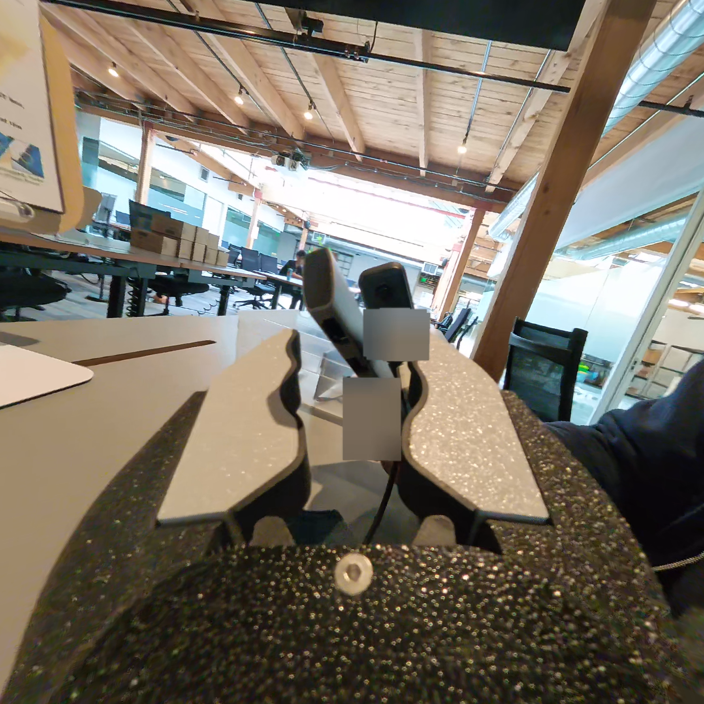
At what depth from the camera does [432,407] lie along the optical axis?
0.085 m

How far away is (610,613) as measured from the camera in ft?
0.153

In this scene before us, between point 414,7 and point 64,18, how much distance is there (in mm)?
5507

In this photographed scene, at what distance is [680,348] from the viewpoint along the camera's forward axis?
12.923ft

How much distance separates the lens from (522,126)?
3.706 metres

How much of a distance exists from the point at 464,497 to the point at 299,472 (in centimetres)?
3.5

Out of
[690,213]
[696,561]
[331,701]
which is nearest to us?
[331,701]

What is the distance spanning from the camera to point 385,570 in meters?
0.048

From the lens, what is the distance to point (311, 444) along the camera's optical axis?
1.186ft

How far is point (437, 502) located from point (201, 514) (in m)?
0.047

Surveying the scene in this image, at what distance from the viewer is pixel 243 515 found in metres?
0.062

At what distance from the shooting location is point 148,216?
8.569 ft

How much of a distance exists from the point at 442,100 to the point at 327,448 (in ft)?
16.963

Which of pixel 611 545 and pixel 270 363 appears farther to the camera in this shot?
pixel 270 363

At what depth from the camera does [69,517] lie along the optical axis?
0.198 m

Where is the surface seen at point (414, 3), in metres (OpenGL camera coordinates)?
(0.335, 1.871, -1.761)

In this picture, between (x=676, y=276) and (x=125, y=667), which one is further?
(x=676, y=276)

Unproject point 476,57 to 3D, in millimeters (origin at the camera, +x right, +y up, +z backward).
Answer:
(1267, 2986, -3296)

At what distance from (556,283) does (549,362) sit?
424.4 cm

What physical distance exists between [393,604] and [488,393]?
0.198ft

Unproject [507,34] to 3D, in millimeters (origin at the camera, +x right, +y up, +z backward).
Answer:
(807, 1645, -1687)

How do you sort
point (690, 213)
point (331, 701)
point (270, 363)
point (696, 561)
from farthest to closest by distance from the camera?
point (690, 213) > point (696, 561) > point (270, 363) > point (331, 701)
